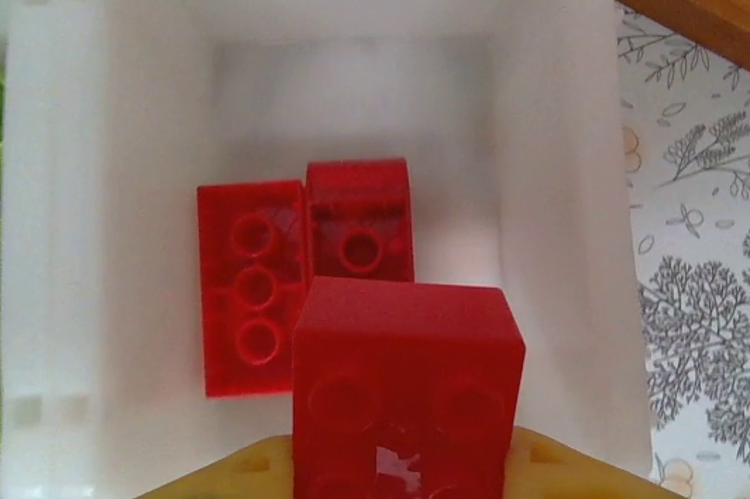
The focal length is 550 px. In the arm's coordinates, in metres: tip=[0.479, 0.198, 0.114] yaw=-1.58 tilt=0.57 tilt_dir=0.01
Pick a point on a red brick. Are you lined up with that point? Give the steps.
Red brick: at (408, 396)
Going straight down, the gripper lands at: (393, 464)
Error right in the picture ≈ 0.003 m
Error up in the picture ≈ 0.014 m
Picture right, in the arm's axes = (cos(yaw), sin(yaw)) = (cos(-1.58), sin(-1.58)) = (-0.009, -1.000)
Picture up, in the arm's axes = (-sin(yaw), cos(yaw)) = (1.000, -0.009)
Move = error right * picture right + error up * picture up = 0.003 * (-0.009, -1.000) + 0.014 * (1.000, -0.009) = (0.014, -0.003) m
New position = tip + move = (0.479, 0.198) + (0.014, -0.003) = (0.493, 0.195) m
Distance to move = sqrt(0.014^2 + (-0.003)^2) = 0.014 m
Lined up (within 0.02 m)? 0.014 < 0.02, so yes
